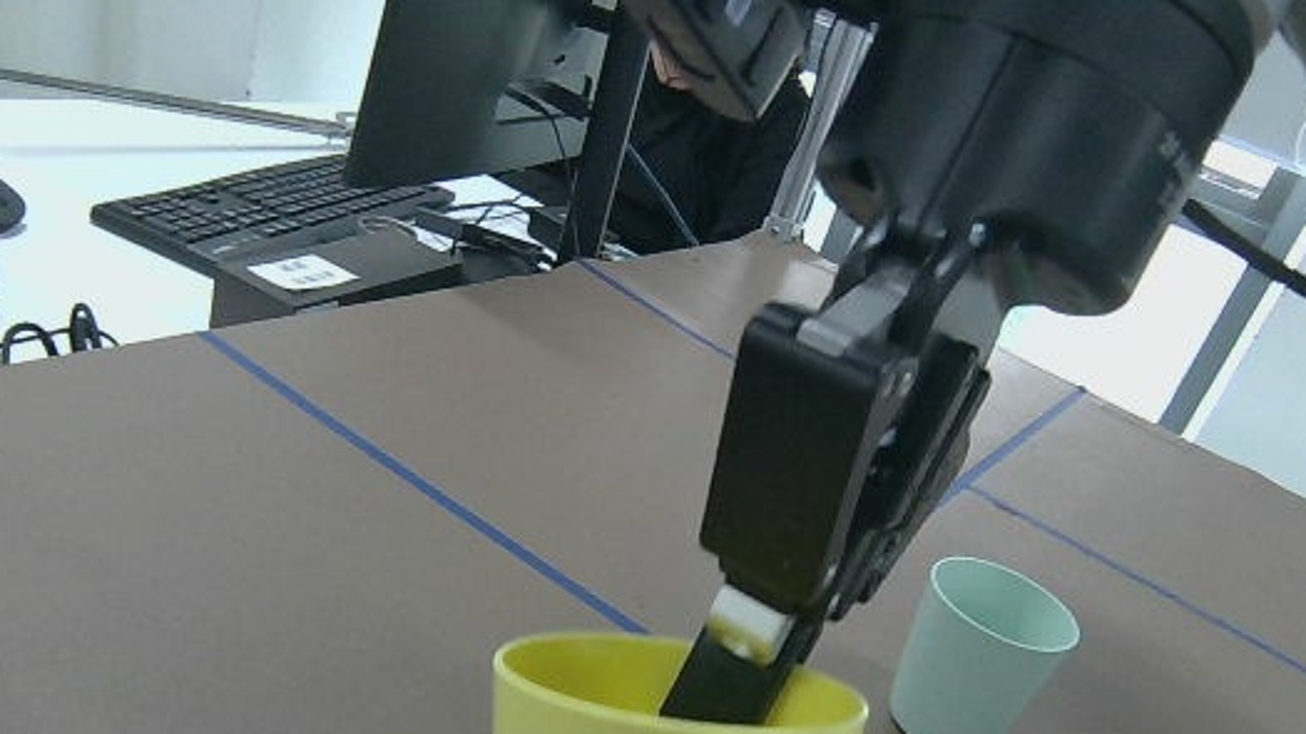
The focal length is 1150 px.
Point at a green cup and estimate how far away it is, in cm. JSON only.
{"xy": [954, 680], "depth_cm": 56.6}
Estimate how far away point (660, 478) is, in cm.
75.7
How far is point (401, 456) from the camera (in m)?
0.68
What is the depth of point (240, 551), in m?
0.56
